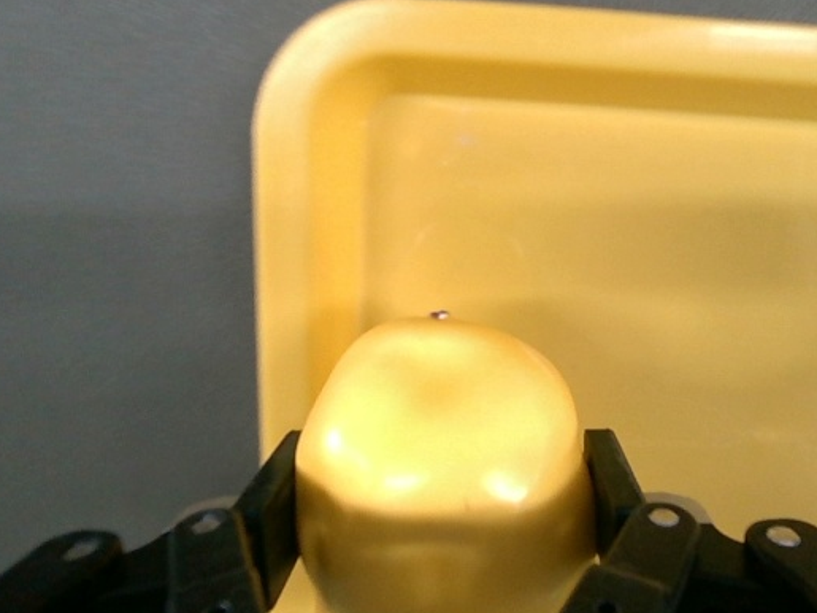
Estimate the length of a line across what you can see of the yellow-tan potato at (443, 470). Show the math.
True size ≈ 6.4 cm
Endpoints: (295, 470), (587, 470)
Apparent size = 587 - 295 = 292 px
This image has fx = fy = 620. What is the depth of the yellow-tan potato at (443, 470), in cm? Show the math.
Distance from the camera = focal length · true size / apparent size = 620 · 6.4 / 292 = 13.6 cm
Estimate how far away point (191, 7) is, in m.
0.186
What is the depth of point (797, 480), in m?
0.220
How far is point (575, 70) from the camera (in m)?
0.172
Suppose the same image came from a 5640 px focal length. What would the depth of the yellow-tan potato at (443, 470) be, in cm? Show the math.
Distance from the camera = focal length · true size / apparent size = 5640 · 6.4 / 292 = 123.6 cm
